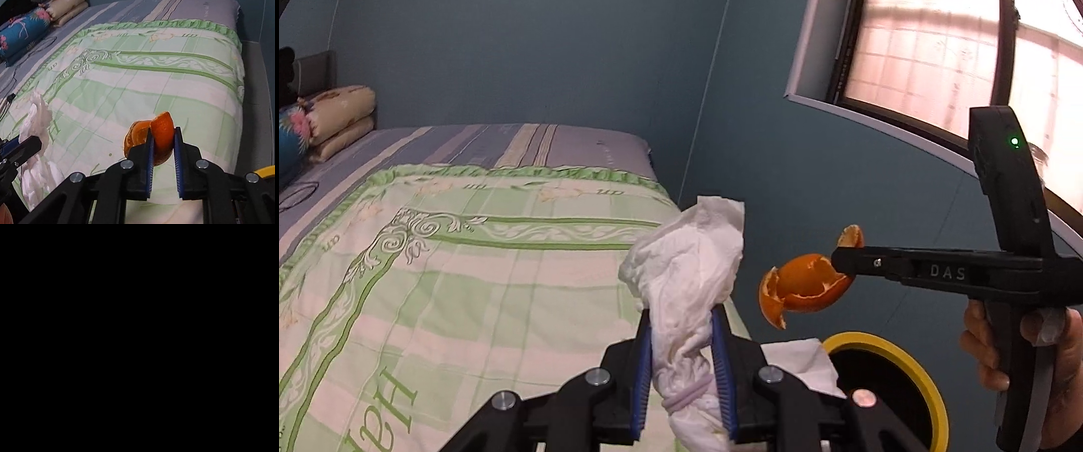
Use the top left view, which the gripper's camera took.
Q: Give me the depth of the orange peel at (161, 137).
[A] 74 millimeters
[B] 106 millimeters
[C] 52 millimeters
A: B
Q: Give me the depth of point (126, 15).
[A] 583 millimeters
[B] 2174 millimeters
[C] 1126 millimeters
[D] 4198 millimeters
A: C
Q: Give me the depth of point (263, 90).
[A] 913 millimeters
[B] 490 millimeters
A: A
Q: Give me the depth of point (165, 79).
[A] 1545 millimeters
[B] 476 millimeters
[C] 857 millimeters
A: B
